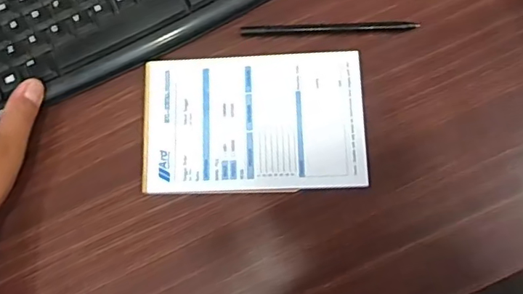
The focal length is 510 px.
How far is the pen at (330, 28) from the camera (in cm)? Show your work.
Edges: (240, 30), (421, 25)
Actual span across the line of sight: about 14.4 cm
Apparent span = sqrt((421 - 240)^2 + (30 - 25)^2) = 181 px
Depth = focal length * actual span / apparent span = 510 * 14.4 / 181 = 40.6 cm
